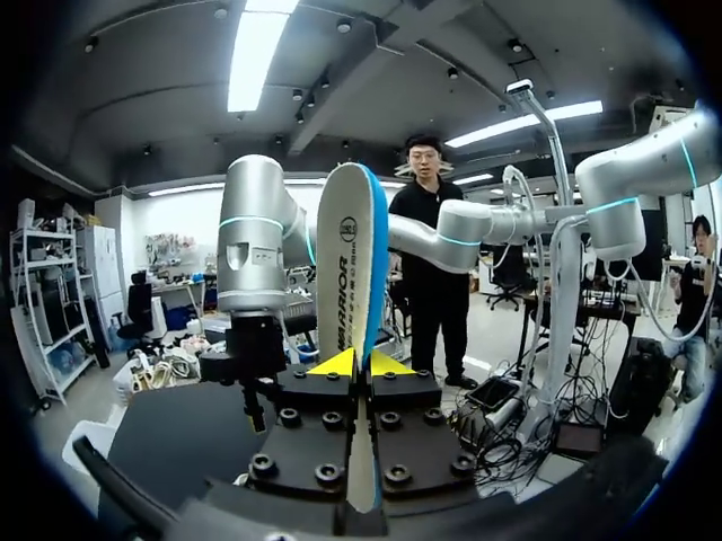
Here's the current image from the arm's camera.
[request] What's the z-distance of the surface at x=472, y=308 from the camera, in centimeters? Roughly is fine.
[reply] 328 cm
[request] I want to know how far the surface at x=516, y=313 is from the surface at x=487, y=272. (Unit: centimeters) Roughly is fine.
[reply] 101 cm
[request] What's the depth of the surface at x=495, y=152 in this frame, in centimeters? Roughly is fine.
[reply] 412 cm
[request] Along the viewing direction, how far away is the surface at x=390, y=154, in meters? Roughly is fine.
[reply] 5.30 m
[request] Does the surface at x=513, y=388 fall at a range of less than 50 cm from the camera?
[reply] Nope
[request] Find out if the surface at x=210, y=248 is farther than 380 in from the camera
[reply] Nope
